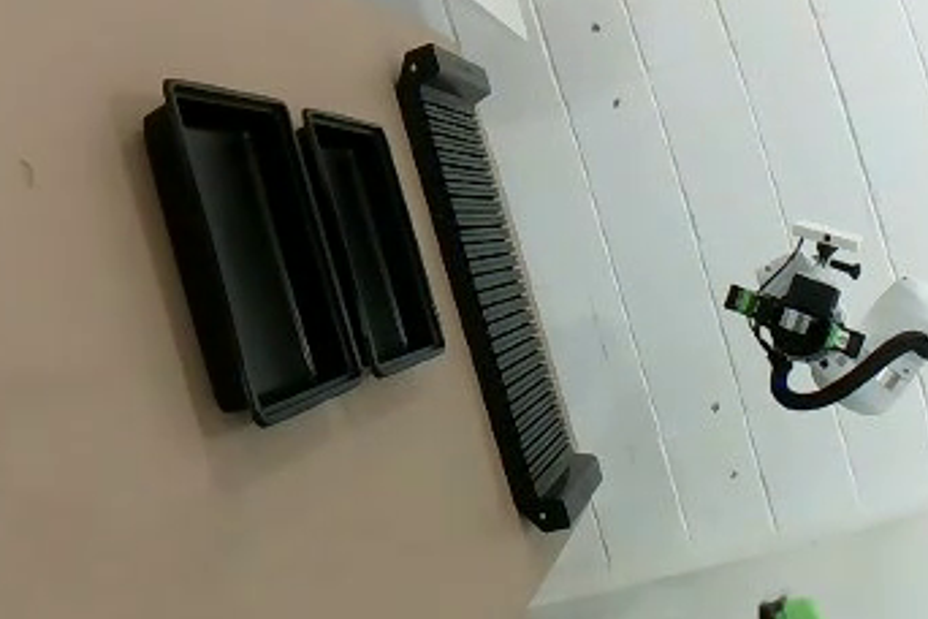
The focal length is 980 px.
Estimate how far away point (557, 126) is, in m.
2.096
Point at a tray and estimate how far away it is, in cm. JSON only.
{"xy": [229, 166], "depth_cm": 56.6}
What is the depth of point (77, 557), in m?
0.371
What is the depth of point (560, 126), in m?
2.096
